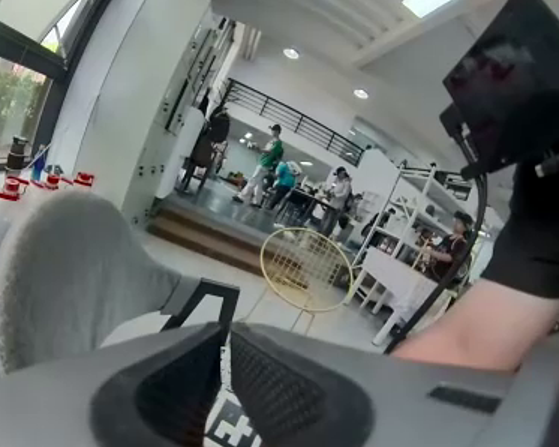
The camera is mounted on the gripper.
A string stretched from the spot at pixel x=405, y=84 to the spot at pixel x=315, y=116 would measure 1.98 m.
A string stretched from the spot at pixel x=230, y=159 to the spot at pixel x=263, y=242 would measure 2.48 m.
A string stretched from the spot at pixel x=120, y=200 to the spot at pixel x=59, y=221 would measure 1.30 m.
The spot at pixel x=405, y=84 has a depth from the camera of 2.61 m.
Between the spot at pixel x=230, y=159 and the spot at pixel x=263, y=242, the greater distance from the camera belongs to the spot at pixel x=230, y=159.
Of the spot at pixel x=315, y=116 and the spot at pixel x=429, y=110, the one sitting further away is the spot at pixel x=315, y=116.
